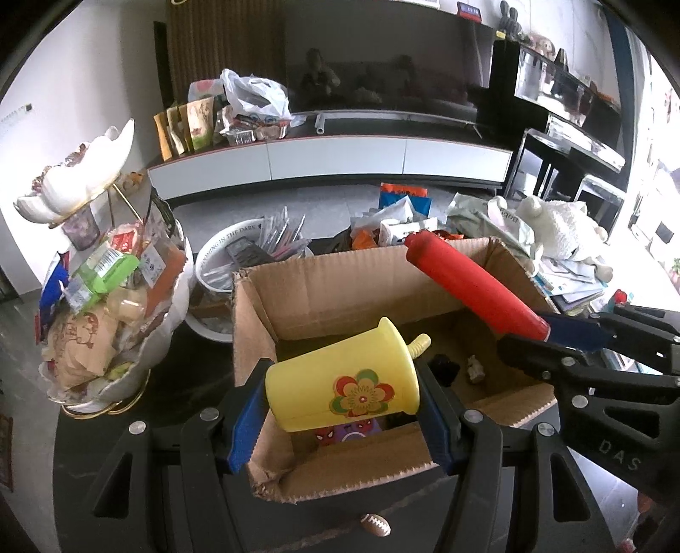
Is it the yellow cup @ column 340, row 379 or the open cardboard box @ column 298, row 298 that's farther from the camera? the open cardboard box
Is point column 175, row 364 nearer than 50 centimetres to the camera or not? yes
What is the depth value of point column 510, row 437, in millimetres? approximately 65 millimetres
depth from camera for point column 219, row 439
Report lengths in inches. approximately 2.6 inches
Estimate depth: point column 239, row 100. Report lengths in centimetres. approximately 91.0 centimetres
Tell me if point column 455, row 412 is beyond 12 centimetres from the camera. no
